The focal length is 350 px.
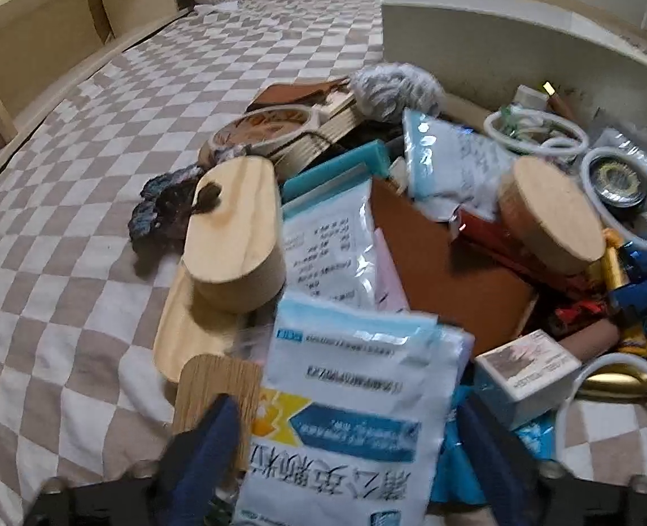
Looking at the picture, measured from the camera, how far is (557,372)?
112mm

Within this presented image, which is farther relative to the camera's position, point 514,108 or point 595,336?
point 514,108

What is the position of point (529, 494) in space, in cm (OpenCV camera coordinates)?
(4.6, 5.1, 5.5)

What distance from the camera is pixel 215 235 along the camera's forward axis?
0.149 m

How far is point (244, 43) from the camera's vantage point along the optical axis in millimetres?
523

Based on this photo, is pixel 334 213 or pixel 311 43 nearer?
pixel 334 213

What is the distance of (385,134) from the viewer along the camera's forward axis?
0.236 meters

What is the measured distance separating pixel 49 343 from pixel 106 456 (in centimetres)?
8.9

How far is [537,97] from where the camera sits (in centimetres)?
23.1

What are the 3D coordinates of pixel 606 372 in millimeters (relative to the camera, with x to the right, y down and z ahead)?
(143, 50, 126)

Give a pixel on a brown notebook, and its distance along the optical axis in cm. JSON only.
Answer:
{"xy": [438, 271], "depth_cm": 14.9}

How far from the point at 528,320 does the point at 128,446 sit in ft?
0.649

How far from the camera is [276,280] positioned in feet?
0.485

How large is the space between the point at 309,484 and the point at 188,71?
0.557 metres

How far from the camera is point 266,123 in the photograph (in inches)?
11.39

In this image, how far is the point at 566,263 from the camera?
133 mm

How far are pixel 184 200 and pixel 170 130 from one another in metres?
0.193

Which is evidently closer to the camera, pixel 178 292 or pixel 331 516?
pixel 331 516

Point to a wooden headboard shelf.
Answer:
(38,51)
